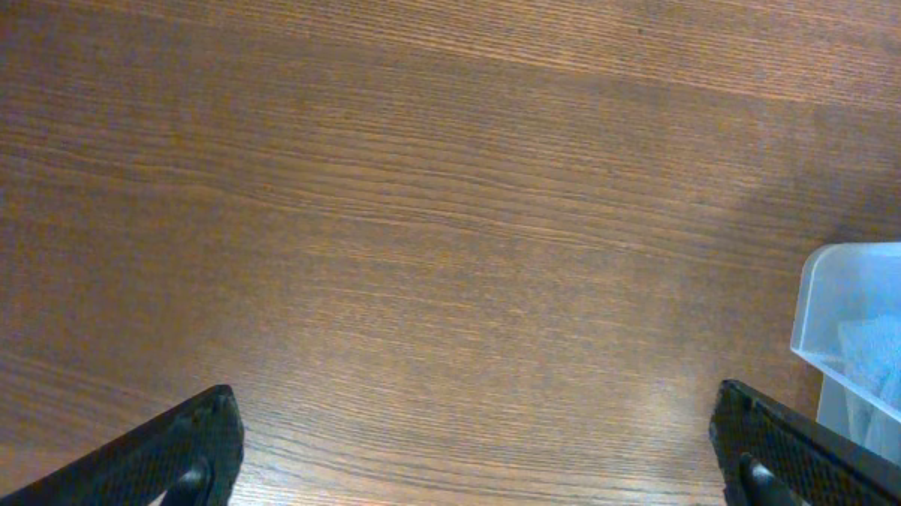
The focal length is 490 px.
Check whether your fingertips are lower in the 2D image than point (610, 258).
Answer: yes
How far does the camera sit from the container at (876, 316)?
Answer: approximately 0.292 meters
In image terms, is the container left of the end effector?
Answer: no
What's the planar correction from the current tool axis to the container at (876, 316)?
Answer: 0.240 meters right, 0.099 meters down
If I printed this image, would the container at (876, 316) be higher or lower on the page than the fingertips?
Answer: higher
